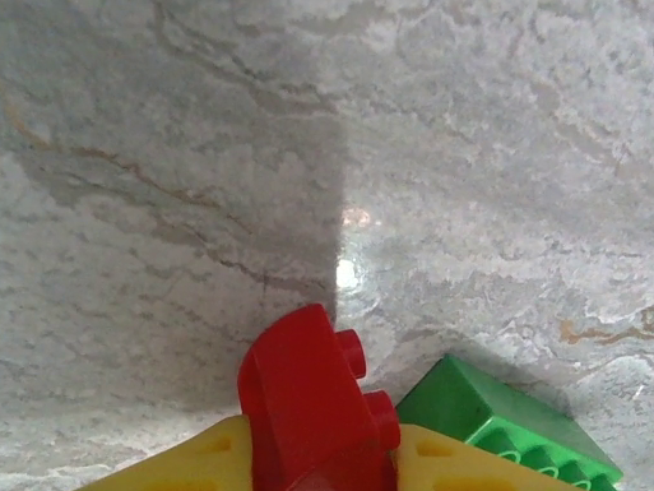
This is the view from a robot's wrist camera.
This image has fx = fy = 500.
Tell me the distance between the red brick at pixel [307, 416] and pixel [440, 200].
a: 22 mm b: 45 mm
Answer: b
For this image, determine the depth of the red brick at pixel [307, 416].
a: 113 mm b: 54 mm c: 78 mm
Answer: c
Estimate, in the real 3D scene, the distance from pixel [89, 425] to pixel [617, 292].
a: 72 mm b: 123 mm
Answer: b
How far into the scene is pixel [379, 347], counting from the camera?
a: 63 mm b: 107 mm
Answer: b
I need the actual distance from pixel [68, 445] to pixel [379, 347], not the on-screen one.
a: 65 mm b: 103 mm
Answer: a
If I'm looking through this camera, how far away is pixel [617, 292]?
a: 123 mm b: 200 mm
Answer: a
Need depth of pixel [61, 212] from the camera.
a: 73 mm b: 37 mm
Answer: a
